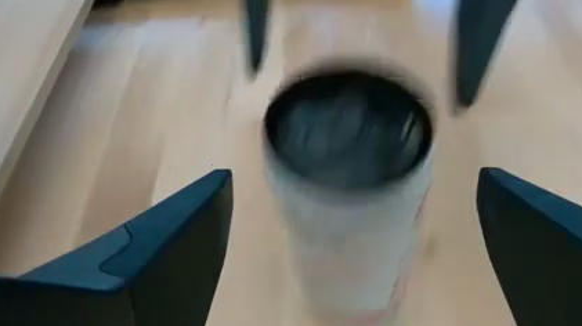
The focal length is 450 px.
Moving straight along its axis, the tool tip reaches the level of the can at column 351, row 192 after 3.0 centimetres.
